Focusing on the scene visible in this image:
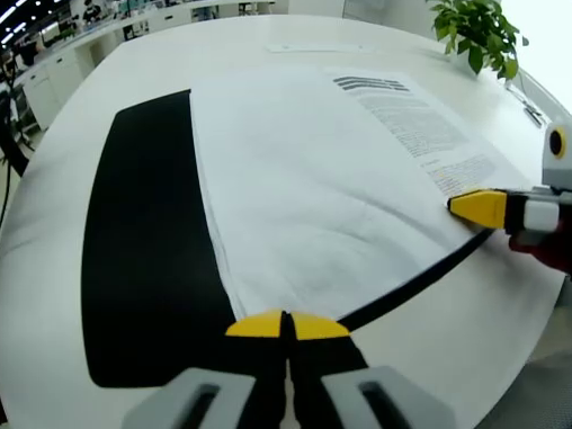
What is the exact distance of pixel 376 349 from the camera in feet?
0.376

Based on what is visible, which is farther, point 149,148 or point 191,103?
point 191,103

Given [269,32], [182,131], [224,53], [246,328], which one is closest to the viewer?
[246,328]

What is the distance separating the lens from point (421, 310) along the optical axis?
0.419ft

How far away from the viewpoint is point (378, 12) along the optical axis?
2.069 metres

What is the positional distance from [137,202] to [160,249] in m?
0.052

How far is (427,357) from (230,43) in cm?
60.2

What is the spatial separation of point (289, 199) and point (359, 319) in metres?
0.092

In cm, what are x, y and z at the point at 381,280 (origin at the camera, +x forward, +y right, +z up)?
(13.2, 5.8, -4.1)

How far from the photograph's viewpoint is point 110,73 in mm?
355

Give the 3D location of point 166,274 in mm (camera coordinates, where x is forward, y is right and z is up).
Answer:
(134, -76, -39)

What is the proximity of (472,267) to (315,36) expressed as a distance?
0.608 metres

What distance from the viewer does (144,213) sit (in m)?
0.158

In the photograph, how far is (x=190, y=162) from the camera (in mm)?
189

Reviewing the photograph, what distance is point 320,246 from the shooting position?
0.477 feet

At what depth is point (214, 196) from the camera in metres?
0.167

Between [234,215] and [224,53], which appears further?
[224,53]
